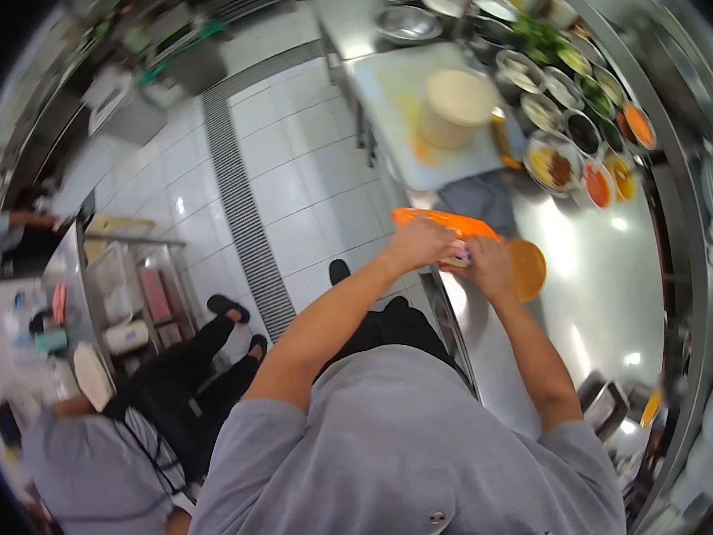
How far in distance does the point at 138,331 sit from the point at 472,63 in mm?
1550

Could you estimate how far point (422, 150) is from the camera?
55.8 centimetres

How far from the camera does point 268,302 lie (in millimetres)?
1507

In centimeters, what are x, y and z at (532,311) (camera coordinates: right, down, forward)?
(43.5, 10.5, 57.3)

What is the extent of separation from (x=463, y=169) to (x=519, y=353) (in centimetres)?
41.0

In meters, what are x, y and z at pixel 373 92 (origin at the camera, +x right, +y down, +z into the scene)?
(0.033, -0.420, 0.557)

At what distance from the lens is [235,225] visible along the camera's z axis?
149.8cm

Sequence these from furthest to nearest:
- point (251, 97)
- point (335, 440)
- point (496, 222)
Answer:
point (251, 97) > point (496, 222) > point (335, 440)

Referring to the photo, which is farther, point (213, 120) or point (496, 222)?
point (213, 120)

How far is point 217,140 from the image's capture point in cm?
147.2

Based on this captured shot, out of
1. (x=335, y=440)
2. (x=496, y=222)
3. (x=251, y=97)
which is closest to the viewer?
(x=335, y=440)

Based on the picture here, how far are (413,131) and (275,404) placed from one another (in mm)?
573

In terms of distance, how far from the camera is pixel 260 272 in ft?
4.94

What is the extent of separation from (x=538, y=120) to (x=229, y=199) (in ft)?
5.18

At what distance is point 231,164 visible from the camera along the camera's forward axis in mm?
1505

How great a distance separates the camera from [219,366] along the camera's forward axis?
1500 mm

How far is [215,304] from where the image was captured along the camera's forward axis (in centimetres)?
144.3

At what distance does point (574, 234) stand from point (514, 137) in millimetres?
1415

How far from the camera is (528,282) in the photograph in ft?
1.81

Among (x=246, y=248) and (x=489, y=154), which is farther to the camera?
(x=246, y=248)

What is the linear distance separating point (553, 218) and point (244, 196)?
6.404 feet

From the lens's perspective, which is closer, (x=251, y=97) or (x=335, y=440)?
(x=335, y=440)

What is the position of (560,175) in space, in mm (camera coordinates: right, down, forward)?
(459, -219, 471)
